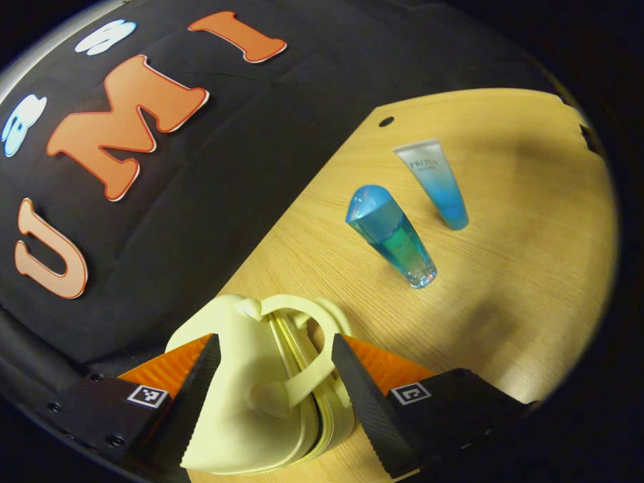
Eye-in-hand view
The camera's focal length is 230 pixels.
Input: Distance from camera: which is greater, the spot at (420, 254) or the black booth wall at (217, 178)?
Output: black booth wall at (217, 178)
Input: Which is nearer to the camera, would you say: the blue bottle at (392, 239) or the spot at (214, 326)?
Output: blue bottle at (392, 239)
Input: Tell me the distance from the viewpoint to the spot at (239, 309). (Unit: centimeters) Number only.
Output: 21.7
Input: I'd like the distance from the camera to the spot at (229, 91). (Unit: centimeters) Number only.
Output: 39.3
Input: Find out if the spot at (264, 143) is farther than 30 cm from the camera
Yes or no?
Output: Yes
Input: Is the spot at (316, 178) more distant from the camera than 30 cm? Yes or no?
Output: Yes
